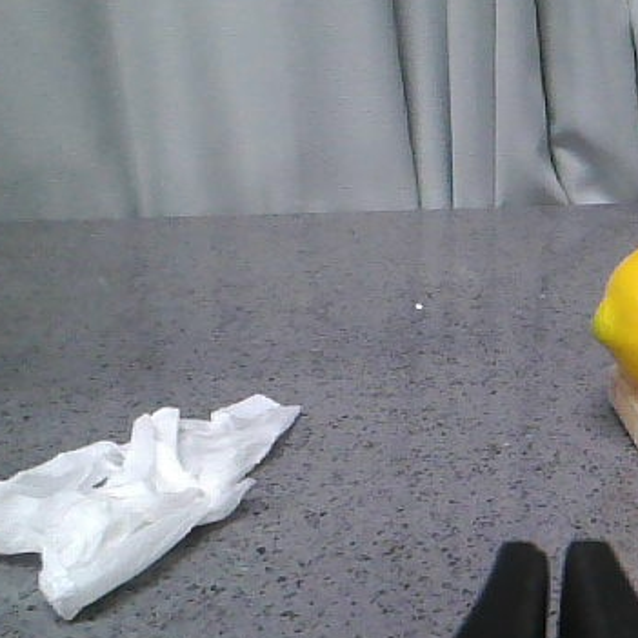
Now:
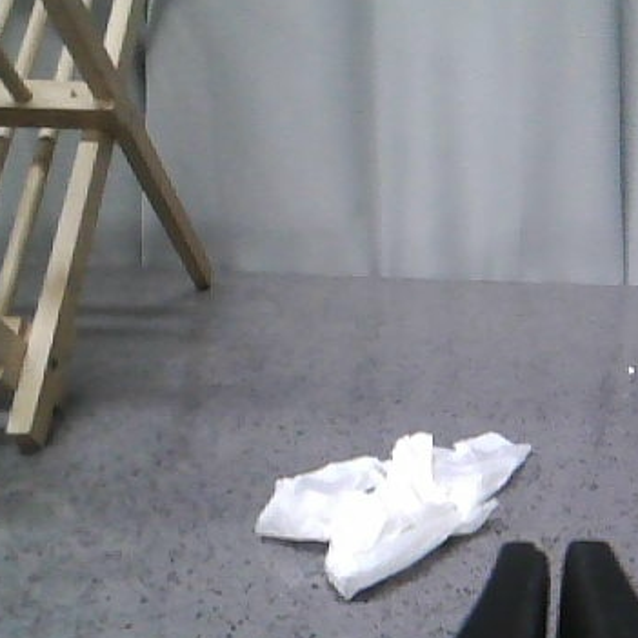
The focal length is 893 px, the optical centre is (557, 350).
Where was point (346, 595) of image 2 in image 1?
[66, 615]
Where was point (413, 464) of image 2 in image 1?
[155, 445]
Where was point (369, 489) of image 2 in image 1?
[99, 483]
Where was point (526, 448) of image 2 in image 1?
[295, 409]
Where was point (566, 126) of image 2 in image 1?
[333, 37]
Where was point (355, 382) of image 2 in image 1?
[100, 349]
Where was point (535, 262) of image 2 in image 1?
[318, 190]
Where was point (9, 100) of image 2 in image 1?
out of view
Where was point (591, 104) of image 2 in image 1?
[359, 12]
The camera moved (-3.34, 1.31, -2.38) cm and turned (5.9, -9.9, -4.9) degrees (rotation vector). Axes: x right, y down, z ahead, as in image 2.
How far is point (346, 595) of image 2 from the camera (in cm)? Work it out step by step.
Match in image 1: (66, 615)
Lens distortion: small
Without the rotation = (66, 615) rotated by (-5.9, 9.9, 4.9) degrees = (216, 658)
Parallax in x = 216 - 346 = -130 px
Pixels from centre = 216 - 557 = -341 px
Depth = (focal length * move right - pixels from centre * move ahead) / parallax = (893 * (-3.34) - (-341) * (-2.38)) / (-130) = (-2982.62 - 811.58) / (-130) = -3794.2 / (-130) = 29.2 cm
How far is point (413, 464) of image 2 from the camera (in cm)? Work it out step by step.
Match in image 1: (155, 445)
Lens distortion: small
Without the rotation = (155, 445) rotated by (-5.9, 9.9, 4.9) degrees = (315, 504)
Parallax in x = 315 - 413 = -98 px
Pixels from centre = 315 - 557 = -242 px
Depth = (focal length * move right - pixels from centre * move ahead) / parallax = (893 * (-3.34) - (-242) * (-2.38)) / (-98) = (-2982.62 - 575.96) / (-98) = -3558.58 / (-98) = 36.3 cm
